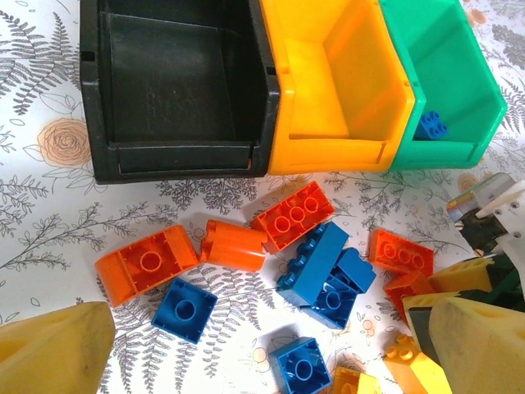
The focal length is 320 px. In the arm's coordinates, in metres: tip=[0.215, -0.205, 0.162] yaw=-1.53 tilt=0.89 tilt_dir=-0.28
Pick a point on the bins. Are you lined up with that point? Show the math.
Bins: pixel (327, 91)
Where the gripper would land if lowered vertically: (198, 320)
Error right in the image ≈ 0.121 m
Error up in the image ≈ 0.224 m
Image right, in the arm's axes = (cos(yaw), sin(yaw)) = (cos(-1.53), sin(-1.53)) = (0.041, -0.999)
Image up, in the arm's axes = (-sin(yaw), cos(yaw)) = (0.999, 0.041)
Move = error right × image right + error up × image up = 0.121 × (0.041, -0.999) + 0.224 × (0.999, 0.041) = (0.229, -0.112) m
Goal = tip + move = (0.215, -0.205) + (0.229, -0.112) = (0.444, -0.317) m
Distance to move = √(0.229² + (-0.112)²) = 0.255 m
Lined up (within 0.02 m)? 0.255 ≥ 0.02, so no
